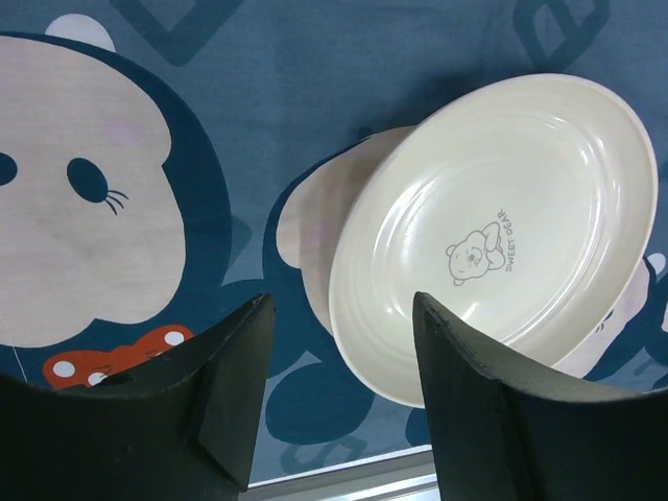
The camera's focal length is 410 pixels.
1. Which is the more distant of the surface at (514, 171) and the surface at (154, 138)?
The surface at (514, 171)
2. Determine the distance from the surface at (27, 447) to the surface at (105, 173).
About 0.154 m
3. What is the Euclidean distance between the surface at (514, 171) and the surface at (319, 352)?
About 0.150 m
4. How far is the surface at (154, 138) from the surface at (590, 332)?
About 0.279 m
